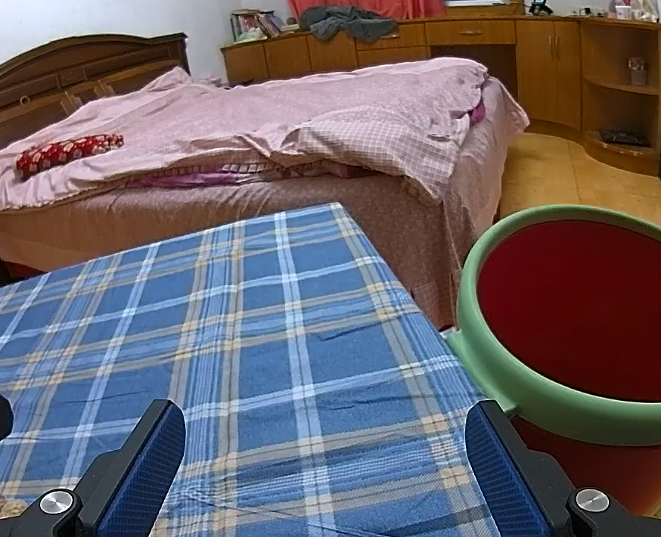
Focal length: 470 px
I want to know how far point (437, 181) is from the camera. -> 864 mm
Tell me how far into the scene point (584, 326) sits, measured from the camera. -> 406 mm
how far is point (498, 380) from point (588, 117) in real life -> 2737 mm
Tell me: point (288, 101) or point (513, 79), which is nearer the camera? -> point (288, 101)
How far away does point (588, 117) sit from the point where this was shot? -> 2376 mm
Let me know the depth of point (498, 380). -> 255 mm
